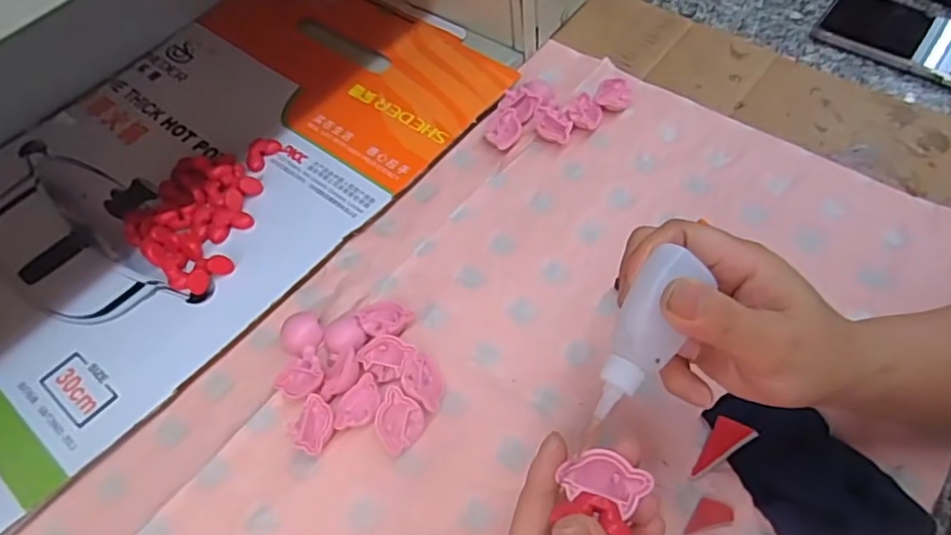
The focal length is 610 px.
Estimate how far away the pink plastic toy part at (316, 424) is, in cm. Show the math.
Edge pixels: (322, 397), (300, 450)
Actual size ≈ 3.4 cm
Size in the image = √((322 − 300)² + (450 − 397)²) = 57 px
Depth = focal length × actual size / size in the image = 610 × 3.4 / 57 = 36.4 cm
